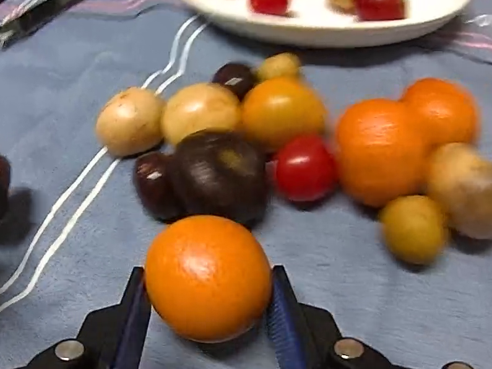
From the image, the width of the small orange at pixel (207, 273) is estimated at 36 millimetres.
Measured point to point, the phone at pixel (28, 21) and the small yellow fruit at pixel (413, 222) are 449 millimetres apart.
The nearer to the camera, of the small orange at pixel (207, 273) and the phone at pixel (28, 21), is the small orange.
